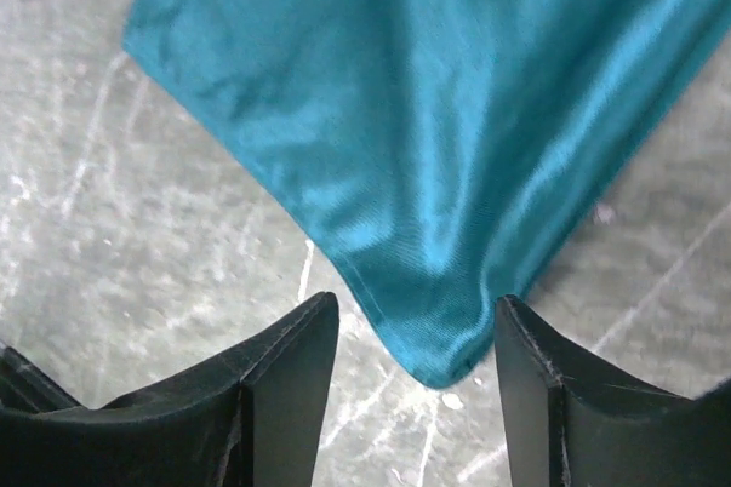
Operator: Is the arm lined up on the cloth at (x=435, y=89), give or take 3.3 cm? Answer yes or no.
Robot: Yes.
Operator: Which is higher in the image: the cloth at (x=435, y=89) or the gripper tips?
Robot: The cloth at (x=435, y=89).
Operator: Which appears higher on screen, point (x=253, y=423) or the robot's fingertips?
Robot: The robot's fingertips.
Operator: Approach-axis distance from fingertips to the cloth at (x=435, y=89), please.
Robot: 87 mm.
